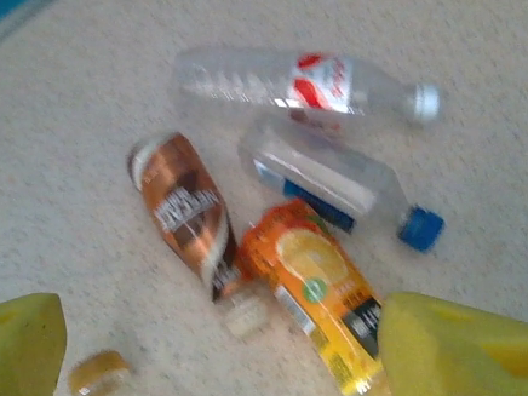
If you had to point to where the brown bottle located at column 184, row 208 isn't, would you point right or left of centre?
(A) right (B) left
A
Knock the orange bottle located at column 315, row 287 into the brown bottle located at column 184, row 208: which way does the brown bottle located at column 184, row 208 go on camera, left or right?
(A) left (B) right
A
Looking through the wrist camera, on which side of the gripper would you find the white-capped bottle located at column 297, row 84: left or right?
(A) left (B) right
B
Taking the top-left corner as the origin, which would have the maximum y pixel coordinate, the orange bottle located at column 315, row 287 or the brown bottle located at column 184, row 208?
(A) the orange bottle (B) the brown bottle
A
